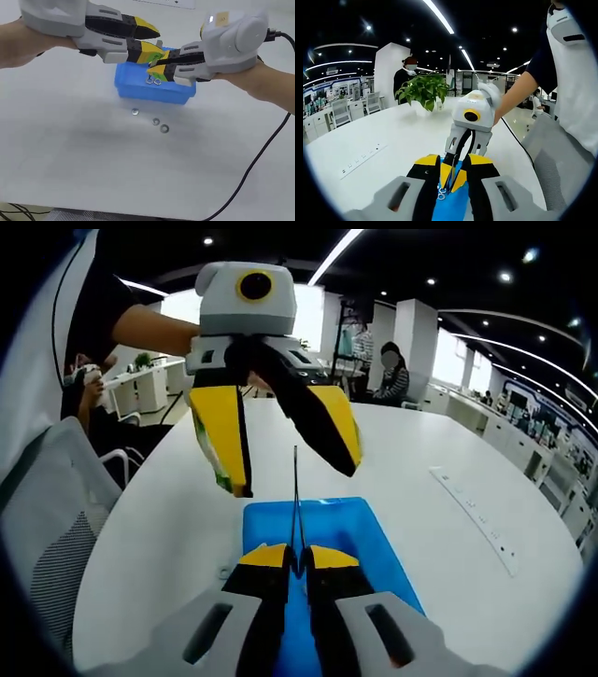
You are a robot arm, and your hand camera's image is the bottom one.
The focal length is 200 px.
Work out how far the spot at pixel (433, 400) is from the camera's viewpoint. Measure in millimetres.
I'd say 2595 mm.
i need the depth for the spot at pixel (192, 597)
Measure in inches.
5.0 in or so.
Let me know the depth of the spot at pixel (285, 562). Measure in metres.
Its depth is about 0.089 m.
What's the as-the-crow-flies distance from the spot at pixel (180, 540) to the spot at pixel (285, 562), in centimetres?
The distance is about 16.3 cm.
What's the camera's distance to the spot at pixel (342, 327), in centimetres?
Looks like 159.0 cm.
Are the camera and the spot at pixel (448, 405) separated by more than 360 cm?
No.
